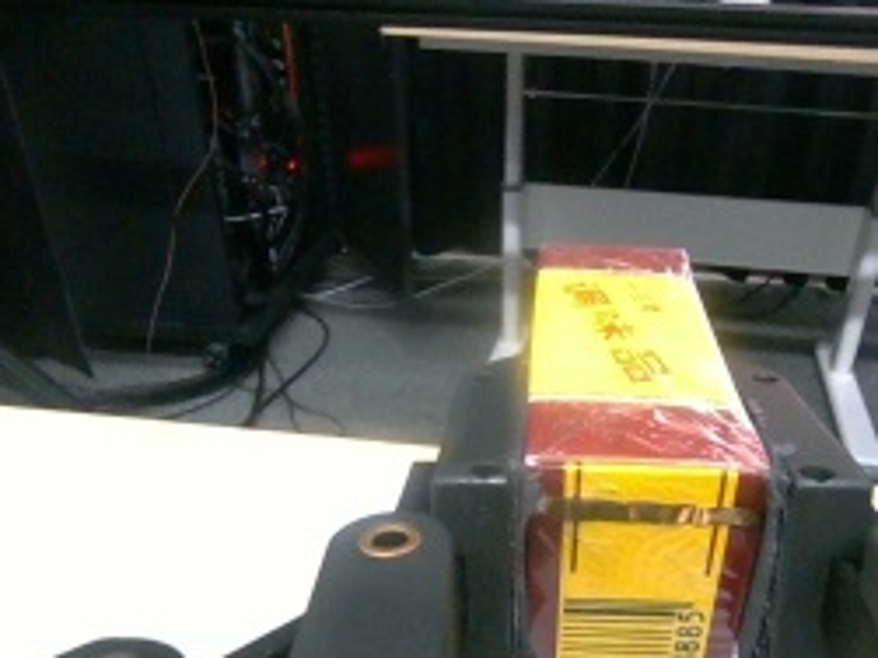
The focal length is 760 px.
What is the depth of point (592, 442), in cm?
6.8
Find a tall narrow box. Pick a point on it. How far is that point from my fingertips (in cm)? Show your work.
Where the fingertips would meet: pixel (601, 432), depth: about 11.2 cm
Tall narrow box: pixel (648, 460), depth: about 6.6 cm
Forward = object depth - fingertip depth = 6.6 - 11.2 = -4.6 cm
Right of the fingertips: about 0.0 cm
Down from the fingertips: about 0.0 cm
Total distance = sqrt(forward^2 + right^2 + down^2) = sqrt((-4.6)^2 + 0.0^2 + 0.0^2) = 4.6 cm
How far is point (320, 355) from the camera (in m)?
1.798
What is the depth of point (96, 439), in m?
0.413
